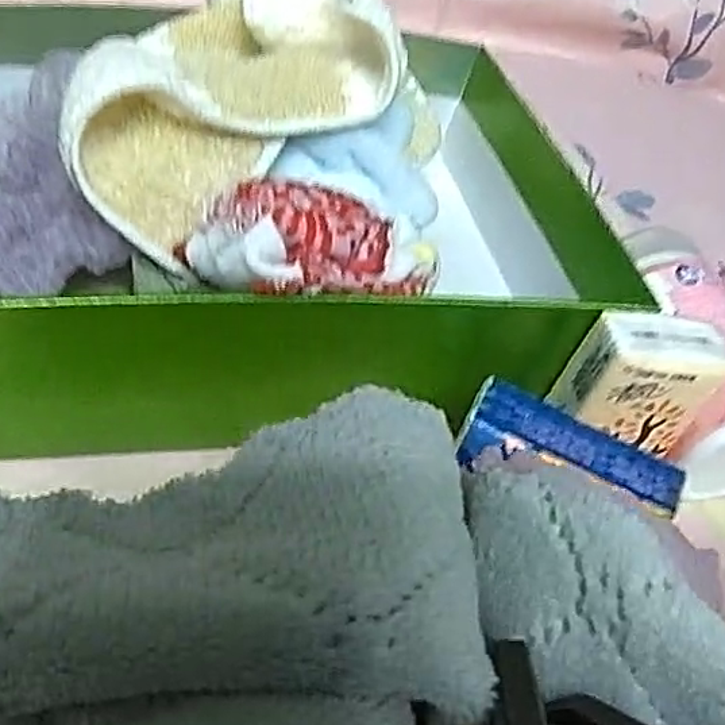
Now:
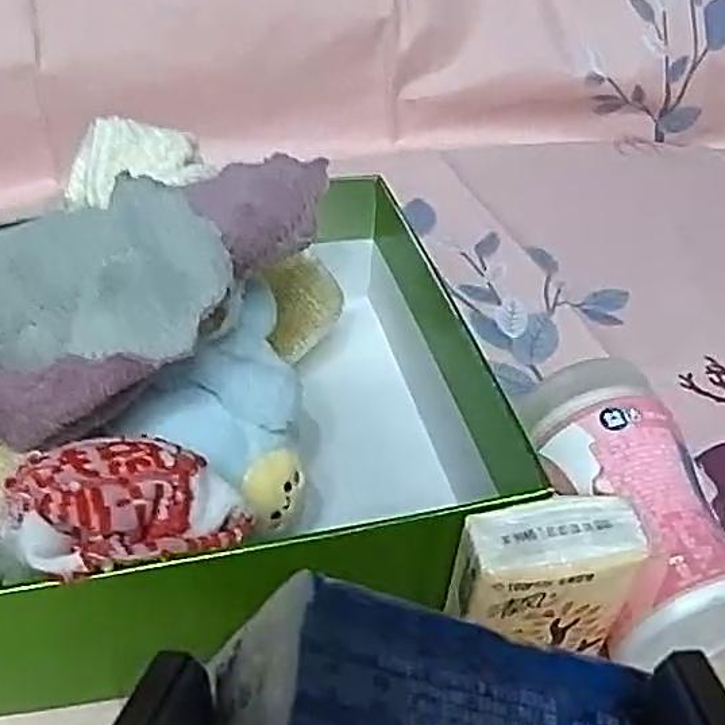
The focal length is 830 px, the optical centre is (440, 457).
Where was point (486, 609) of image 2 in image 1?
[607, 391]
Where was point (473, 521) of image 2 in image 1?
[609, 315]
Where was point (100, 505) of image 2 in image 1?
[324, 228]
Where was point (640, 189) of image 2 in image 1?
[659, 118]
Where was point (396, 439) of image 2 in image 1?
[473, 270]
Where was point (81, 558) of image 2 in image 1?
[301, 271]
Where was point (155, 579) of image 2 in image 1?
[345, 311]
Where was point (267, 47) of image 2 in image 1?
out of view
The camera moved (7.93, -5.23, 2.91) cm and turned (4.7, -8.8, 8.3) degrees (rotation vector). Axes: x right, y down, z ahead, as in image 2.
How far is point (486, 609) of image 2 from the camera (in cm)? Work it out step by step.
In image 1: (607, 391)
Lens distortion: small
With the camera's turn undone = (607, 391) rotated by (-4.7, 8.8, -8.3) degrees = (737, 424)
Parallax in x = 737 - 486 = 251 px
Pixels from centre = 737 - 440 = 297 px
Depth = (focal length · move right - pixels from centre · move ahead) / parallax = (830 · 7.93 - 297 · 2.91) / 251 = (6581.9 - 864.27) / 251 = 5717.63 / 251 = 22.8 cm
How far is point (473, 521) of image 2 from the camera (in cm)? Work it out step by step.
In image 1: (609, 315)
Lens distortion: small
With the camera's turn undone = (609, 315) rotated by (-4.7, 8.8, -8.3) degrees = (725, 347)
Parallax in x = 725 - 473 = 252 px
Pixels from centre = 725 - 440 = 285 px
Depth = (focal length · move right - pixels from centre · move ahead) / parallax = (830 · 7.93 - 285 · 2.91) / 252 = (6581.9 - 829.35) / 252 = 5752.55 / 252 = 22.8 cm
